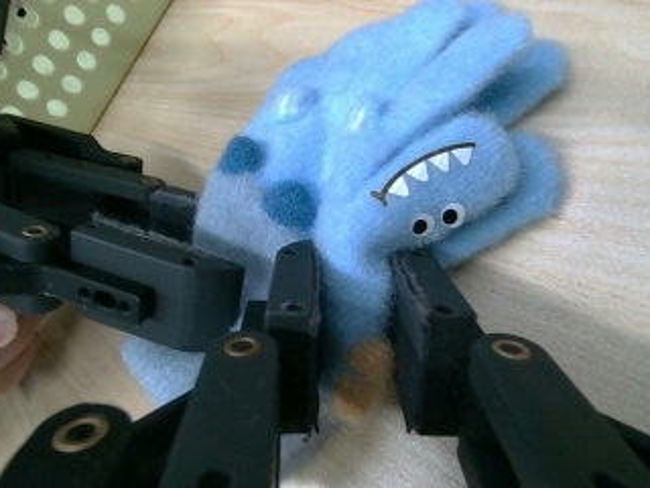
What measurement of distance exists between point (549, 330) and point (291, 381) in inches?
2.28

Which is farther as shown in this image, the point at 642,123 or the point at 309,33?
the point at 309,33

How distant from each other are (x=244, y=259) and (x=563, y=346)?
0.076 meters

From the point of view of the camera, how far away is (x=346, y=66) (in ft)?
0.403

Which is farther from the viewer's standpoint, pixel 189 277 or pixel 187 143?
pixel 187 143

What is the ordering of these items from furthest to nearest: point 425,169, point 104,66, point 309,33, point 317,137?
1. point 104,66
2. point 309,33
3. point 317,137
4. point 425,169

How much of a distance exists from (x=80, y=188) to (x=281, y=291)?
0.100 meters

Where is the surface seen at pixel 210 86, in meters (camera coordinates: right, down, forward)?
(-0.052, -0.072, 0.199)

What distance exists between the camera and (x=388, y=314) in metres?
0.085

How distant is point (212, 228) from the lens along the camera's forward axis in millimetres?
118

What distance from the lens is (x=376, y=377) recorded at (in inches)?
3.29

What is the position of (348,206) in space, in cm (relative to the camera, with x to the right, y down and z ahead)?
(0.5, -0.7, 8.8)

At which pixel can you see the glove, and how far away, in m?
(384, 112), 0.108 m

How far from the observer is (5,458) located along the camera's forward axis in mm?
180

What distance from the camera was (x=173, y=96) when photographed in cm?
21.3

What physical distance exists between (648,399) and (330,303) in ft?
0.196

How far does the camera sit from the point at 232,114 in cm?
18.1

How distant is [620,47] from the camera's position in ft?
0.351
